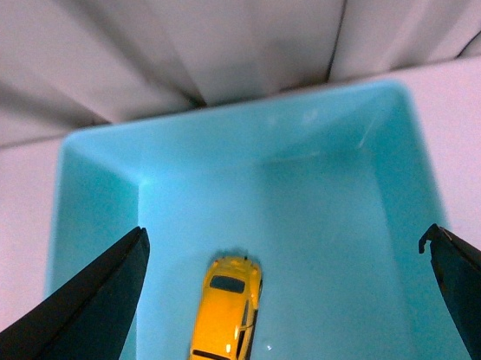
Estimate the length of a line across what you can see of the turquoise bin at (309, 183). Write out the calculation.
True span: about 24.2 cm
Edges: (54, 220), (443, 220)
Span in pixels = 443 - 54 = 389 px
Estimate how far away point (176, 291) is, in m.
0.296
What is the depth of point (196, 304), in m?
0.290
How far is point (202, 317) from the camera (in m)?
0.247
